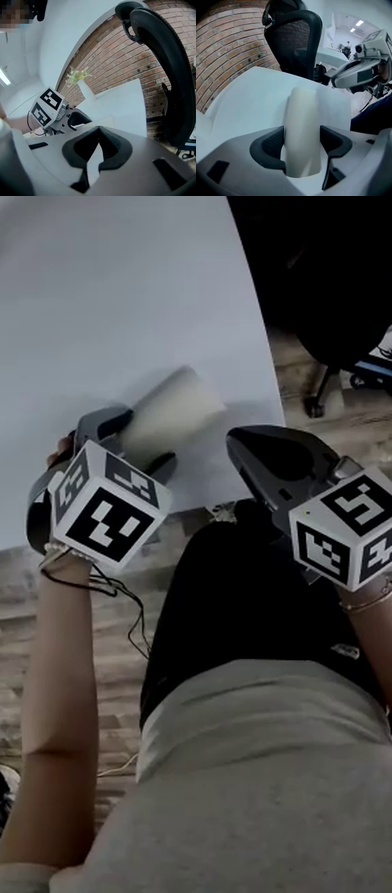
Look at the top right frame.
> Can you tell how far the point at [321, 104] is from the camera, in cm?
About 14 centimetres.
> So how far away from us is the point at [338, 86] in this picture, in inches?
About 3 inches.
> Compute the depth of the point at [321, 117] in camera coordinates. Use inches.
About 5 inches.
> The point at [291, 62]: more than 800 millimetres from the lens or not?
No.
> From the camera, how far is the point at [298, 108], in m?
About 0.10 metres.
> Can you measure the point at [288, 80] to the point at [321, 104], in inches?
About 6 inches.
